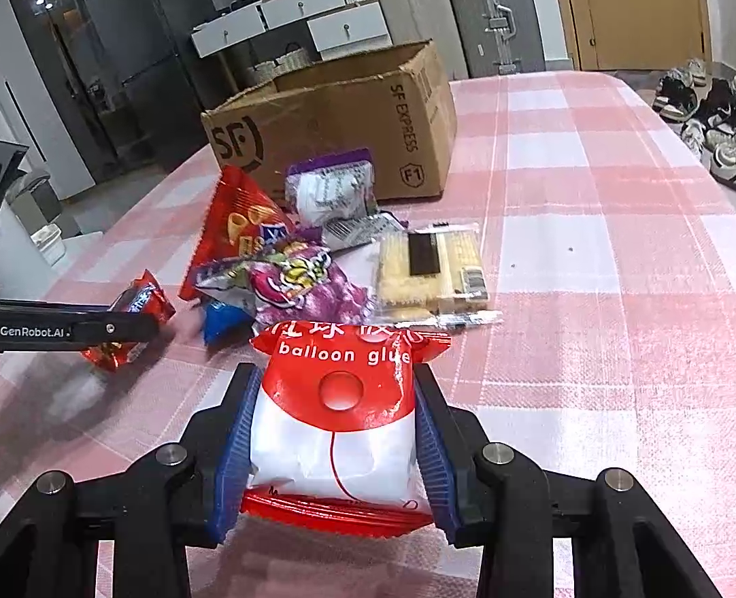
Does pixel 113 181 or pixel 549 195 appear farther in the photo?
pixel 113 181

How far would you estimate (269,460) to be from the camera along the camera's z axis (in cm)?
9.6

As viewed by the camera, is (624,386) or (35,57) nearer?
(624,386)

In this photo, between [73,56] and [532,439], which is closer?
[532,439]

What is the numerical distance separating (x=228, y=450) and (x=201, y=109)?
2365 mm

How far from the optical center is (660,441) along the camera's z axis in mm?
134

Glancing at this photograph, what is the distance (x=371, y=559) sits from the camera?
13.6 cm

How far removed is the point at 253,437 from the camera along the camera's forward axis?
9.9cm

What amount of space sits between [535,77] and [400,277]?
1.537 feet

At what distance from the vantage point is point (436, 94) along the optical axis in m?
0.314

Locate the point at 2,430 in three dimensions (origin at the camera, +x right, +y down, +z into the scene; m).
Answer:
(-0.300, 0.118, 0.235)

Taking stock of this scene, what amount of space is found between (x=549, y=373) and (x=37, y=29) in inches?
131.91

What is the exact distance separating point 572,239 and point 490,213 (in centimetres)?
6.5

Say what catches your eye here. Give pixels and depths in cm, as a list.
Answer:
- red-and-white balloon glue pouch [337,428]: 10.0 cm

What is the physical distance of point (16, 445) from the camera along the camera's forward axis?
22.0 centimetres

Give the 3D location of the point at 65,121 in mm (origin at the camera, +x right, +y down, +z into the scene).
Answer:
(-2197, -1285, 2256)

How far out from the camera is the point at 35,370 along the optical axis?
0.290 meters

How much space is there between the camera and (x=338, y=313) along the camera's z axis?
205 millimetres
